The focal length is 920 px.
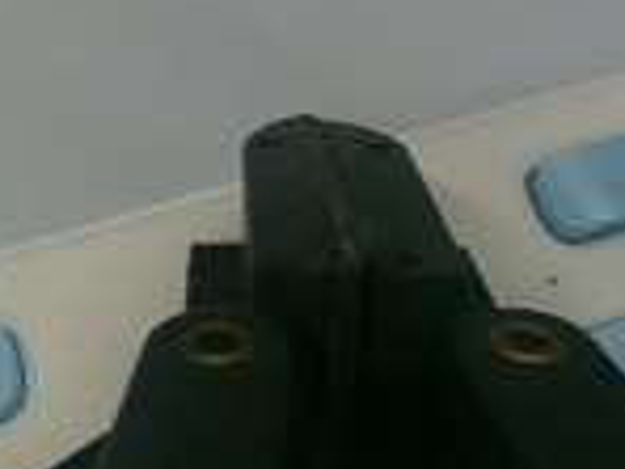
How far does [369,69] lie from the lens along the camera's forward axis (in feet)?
0.530

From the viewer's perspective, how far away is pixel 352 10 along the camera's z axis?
0.167 metres

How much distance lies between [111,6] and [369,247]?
104mm

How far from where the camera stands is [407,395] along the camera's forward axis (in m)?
0.079

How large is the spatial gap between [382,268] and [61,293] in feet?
0.162

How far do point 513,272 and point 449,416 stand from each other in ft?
0.144

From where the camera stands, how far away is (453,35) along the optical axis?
16.6 cm

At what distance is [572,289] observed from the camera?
115 mm

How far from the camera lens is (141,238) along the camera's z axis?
4.49 inches

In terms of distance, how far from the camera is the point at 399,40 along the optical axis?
0.165 meters

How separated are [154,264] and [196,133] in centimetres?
4.6

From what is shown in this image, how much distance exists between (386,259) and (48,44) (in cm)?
10.4

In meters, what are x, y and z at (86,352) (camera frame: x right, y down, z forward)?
(-0.027, 0.014, 0.108)

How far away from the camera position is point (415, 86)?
161mm

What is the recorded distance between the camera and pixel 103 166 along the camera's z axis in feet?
0.494

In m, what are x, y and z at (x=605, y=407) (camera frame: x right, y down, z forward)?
(0.020, 0.012, 0.067)

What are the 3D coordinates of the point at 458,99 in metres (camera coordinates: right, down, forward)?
(0.025, -0.024, 0.160)
